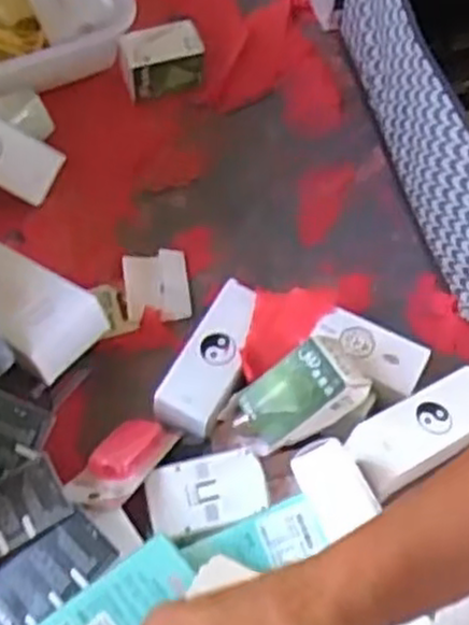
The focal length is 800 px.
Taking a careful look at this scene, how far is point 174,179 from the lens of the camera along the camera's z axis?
2.665 ft

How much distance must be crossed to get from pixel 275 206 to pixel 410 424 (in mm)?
295

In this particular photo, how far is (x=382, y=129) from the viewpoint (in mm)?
827

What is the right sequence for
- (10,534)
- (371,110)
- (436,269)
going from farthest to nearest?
(371,110) > (436,269) > (10,534)

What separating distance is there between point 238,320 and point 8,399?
0.20 meters

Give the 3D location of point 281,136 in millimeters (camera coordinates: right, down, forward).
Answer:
(50, -189, 862)

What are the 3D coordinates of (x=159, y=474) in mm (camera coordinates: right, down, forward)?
(-58, 125, 609)

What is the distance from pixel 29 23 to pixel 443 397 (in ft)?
1.97

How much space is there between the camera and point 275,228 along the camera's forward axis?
799 mm

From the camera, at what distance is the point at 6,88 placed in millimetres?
820

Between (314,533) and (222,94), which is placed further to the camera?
(222,94)

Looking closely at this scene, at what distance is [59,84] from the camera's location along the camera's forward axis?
33.17 inches

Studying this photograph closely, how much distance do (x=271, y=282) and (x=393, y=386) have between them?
16.6 centimetres

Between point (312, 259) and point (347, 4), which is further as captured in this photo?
point (347, 4)

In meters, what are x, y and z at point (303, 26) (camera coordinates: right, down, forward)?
(0.078, -0.321, 0.908)

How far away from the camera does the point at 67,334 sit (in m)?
0.65

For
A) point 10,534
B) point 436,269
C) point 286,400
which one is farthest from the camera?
point 436,269

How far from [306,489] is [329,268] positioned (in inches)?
10.51

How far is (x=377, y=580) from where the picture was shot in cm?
32.1

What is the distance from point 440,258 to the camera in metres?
0.75

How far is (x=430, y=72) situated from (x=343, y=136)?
0.684 ft

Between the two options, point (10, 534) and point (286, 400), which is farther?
point (286, 400)

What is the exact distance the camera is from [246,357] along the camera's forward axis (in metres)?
0.66
